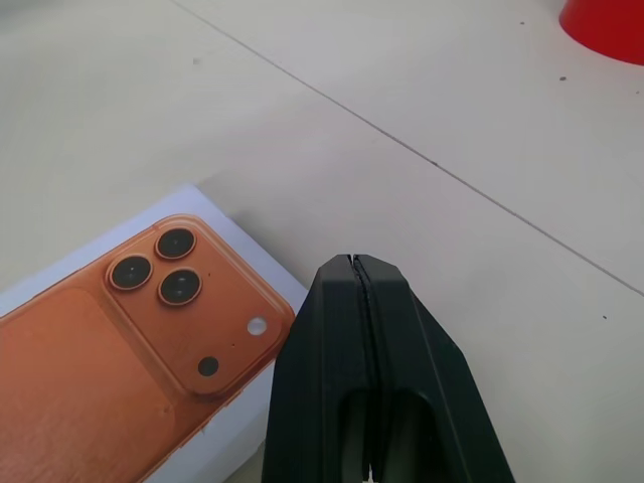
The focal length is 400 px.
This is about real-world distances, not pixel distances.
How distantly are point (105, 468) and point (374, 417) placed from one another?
0.258ft

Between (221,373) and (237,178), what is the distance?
0.378ft

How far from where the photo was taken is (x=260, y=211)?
190mm

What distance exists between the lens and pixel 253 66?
26.9 cm

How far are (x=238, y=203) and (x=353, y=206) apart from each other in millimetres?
56

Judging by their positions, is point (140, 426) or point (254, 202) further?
point (254, 202)

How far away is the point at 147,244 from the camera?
0.141 meters

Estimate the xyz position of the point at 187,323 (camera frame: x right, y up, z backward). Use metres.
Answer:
(-0.040, -0.026, -0.123)

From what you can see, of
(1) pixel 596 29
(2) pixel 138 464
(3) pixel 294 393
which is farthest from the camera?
(1) pixel 596 29

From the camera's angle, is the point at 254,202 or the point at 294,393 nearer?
the point at 294,393

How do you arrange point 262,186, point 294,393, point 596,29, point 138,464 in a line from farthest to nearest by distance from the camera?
point 596,29 → point 262,186 → point 138,464 → point 294,393

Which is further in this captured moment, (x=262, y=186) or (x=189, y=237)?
(x=262, y=186)

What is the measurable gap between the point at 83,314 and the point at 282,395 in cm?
9.4

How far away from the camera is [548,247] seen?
187 millimetres

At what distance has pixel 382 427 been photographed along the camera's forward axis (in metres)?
0.061

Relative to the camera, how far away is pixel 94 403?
0.108 meters

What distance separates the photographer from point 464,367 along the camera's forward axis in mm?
64

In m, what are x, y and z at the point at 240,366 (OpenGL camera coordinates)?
(-0.022, -0.036, -0.115)

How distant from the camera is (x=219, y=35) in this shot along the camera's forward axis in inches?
11.52

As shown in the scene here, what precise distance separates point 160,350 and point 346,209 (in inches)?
4.29

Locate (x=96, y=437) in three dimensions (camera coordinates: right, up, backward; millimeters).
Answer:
(-58, -51, -103)

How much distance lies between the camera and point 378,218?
192 mm

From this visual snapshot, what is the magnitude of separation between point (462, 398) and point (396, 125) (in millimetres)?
201
